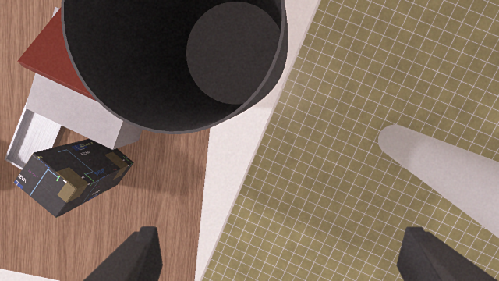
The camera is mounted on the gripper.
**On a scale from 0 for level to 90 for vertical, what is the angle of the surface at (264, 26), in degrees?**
approximately 0°

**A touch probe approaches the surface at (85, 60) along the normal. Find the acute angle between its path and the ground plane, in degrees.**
approximately 0°

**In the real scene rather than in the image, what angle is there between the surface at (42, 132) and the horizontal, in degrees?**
approximately 0°

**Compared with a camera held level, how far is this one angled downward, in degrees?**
approximately 78°

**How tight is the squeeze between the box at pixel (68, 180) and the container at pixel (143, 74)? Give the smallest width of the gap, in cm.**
approximately 12 cm

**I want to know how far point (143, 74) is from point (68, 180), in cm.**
approximately 12 cm

